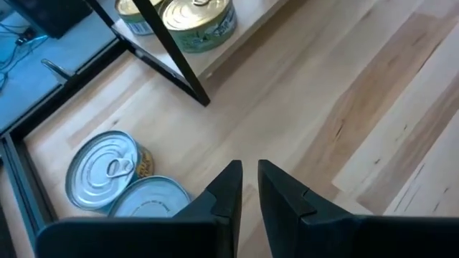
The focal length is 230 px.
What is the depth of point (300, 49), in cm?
28.7
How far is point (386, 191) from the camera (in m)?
0.191
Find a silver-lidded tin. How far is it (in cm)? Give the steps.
Position in the image: (112, 161)
Edge pixels: (69, 200), (137, 143)
Apparent size = √((137 - 69)² + (200 - 143)²) = 89 px
True size ≈ 8.8 cm
Distance = focal length × true size / apparent size = 230 × 8.8 / 89 = 22.7 cm
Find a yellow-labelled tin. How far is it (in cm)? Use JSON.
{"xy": [199, 20], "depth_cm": 24.0}
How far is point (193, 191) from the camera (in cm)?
23.7
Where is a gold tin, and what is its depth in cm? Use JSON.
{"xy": [133, 17], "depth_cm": 29.6}
